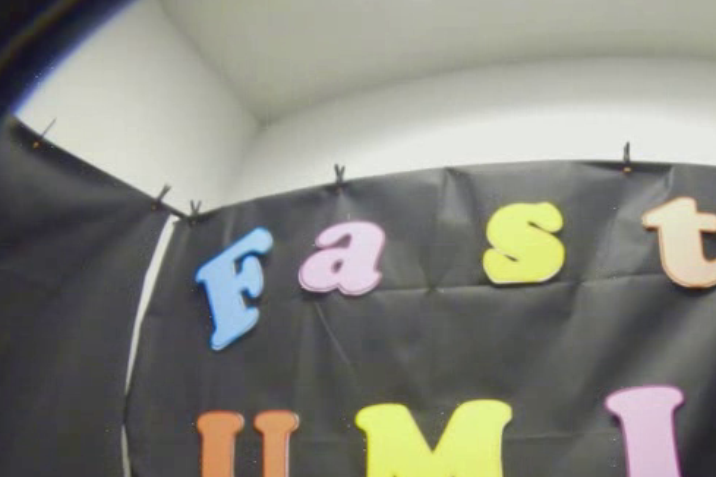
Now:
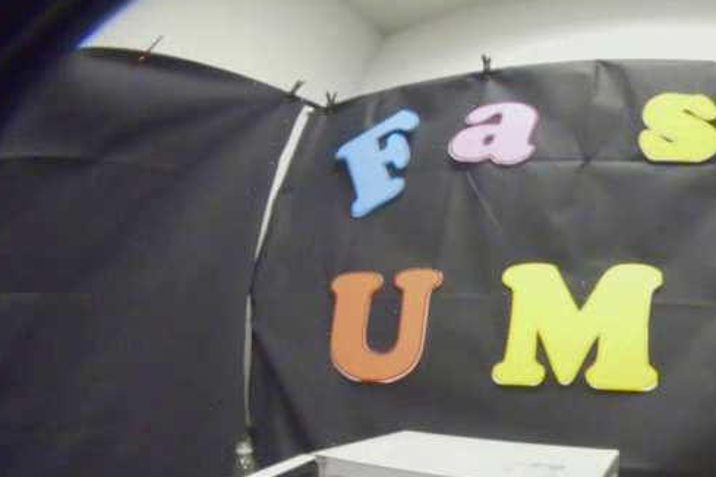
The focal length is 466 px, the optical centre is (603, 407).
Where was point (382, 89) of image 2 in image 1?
[242, 201]
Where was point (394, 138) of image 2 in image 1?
[249, 261]
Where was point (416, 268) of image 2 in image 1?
[273, 409]
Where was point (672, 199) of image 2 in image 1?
[518, 325]
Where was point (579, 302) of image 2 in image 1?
[431, 443]
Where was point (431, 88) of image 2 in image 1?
[286, 202]
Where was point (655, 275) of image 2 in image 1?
[504, 410]
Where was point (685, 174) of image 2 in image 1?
[531, 296]
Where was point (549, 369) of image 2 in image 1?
out of view
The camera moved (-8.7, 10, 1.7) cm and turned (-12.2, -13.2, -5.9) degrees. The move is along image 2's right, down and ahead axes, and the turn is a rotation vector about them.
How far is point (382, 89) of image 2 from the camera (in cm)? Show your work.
In image 1: (242, 201)
Lens distortion: too large to triangulate
Depth ≈ 97.7 cm
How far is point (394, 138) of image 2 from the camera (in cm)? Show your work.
In image 1: (249, 261)
Lens distortion: too large to triangulate
Depth ≈ 98.2 cm
